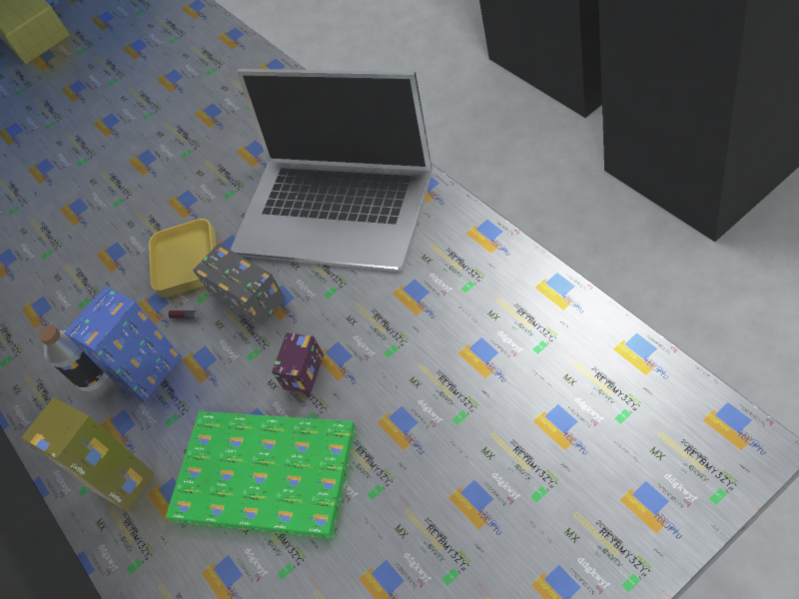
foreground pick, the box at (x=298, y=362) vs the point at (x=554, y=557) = point at (x=554, y=557)
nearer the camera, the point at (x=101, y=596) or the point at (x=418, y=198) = point at (x=101, y=596)
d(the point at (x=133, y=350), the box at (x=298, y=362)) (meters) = 0.3
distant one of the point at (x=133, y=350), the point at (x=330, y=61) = point at (x=330, y=61)
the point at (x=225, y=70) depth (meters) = 1.9
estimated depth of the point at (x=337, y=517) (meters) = 1.3
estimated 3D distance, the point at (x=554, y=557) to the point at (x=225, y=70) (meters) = 1.3
